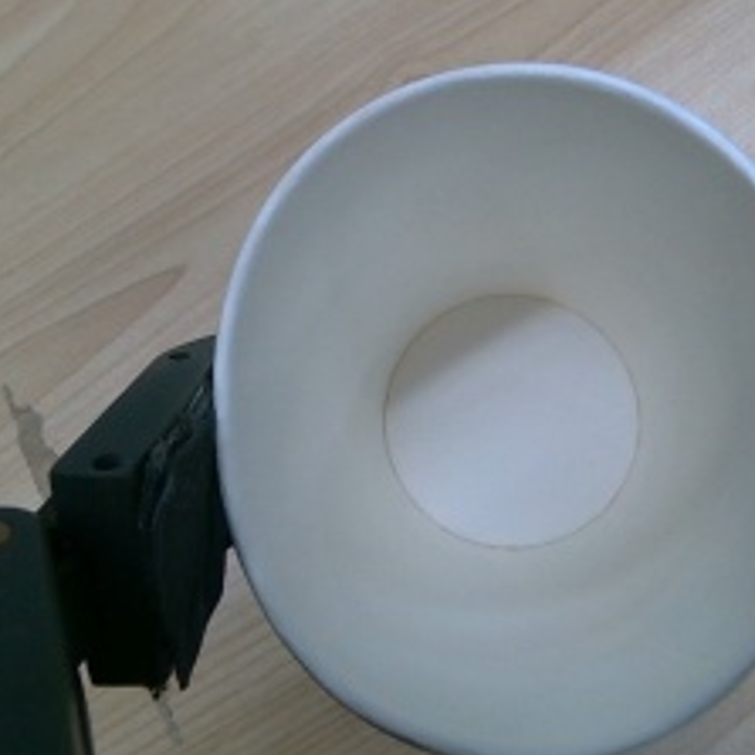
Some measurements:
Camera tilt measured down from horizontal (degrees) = 78
